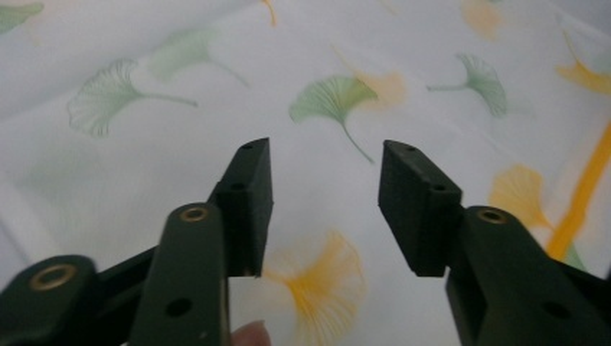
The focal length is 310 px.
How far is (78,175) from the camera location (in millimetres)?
145

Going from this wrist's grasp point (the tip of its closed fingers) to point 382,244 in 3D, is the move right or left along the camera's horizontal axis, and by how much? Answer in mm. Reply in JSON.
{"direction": "right", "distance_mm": 32}

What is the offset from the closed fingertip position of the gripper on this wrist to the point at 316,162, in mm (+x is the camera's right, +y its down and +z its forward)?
(1, -1, 60)

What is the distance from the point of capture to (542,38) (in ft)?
0.81

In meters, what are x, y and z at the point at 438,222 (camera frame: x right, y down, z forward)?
(0.032, 0.012, 0.074)

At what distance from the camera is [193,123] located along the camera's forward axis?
16.8 cm

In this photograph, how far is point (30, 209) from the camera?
0.441 feet

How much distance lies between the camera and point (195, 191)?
149 mm

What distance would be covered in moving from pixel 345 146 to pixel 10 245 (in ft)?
0.51

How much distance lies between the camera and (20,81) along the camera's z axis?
16.4 centimetres

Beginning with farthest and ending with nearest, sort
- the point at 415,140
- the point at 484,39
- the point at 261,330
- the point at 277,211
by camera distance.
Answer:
the point at 484,39 > the point at 415,140 > the point at 277,211 > the point at 261,330

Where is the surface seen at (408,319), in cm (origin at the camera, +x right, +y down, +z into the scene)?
(4.5, 6.4, 13.6)

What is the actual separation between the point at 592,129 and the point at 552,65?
57mm

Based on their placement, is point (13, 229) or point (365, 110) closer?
point (13, 229)

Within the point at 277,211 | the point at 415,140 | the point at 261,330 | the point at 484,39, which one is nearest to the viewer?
the point at 261,330

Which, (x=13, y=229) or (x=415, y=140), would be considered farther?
(x=415, y=140)

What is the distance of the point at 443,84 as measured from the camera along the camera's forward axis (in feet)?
0.67

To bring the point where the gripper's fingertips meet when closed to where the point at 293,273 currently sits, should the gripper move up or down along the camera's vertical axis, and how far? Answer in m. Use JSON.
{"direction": "down", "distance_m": 0.049}

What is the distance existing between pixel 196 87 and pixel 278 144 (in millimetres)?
60

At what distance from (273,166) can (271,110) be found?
0.04 meters

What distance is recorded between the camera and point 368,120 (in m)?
0.18

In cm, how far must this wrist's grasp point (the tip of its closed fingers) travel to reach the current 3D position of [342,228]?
5.6

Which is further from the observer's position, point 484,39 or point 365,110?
point 484,39

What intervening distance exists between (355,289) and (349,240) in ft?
0.07

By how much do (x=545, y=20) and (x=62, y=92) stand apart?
353 mm

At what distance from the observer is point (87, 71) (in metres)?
0.17

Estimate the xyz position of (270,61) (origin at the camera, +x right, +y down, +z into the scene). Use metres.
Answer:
(-0.022, -0.071, 0.197)
